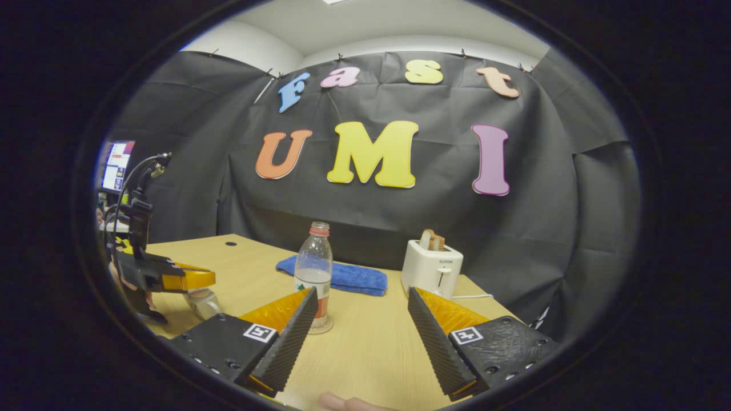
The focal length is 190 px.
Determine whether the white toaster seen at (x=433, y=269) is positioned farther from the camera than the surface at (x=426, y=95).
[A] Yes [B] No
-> B
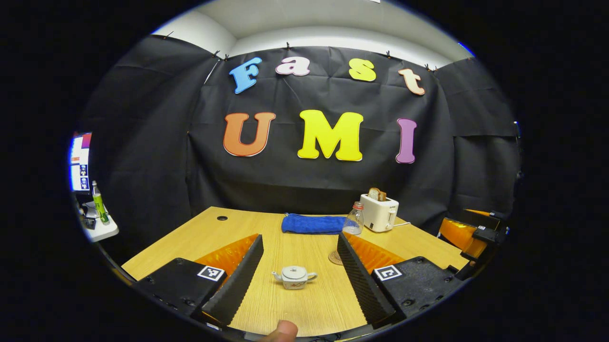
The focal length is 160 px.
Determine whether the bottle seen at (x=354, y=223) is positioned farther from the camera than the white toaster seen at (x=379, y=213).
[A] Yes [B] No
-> B
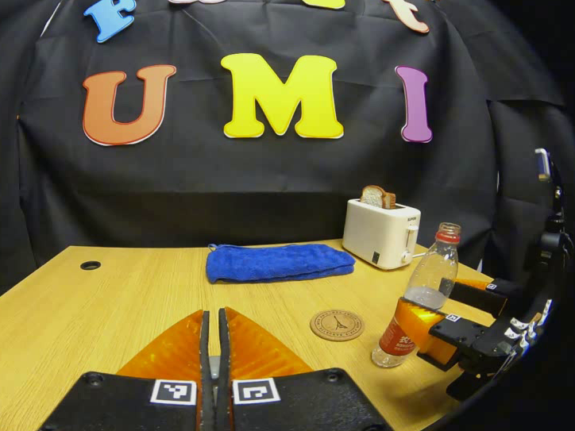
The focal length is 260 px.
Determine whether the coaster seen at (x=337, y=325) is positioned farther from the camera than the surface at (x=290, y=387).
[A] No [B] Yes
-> B
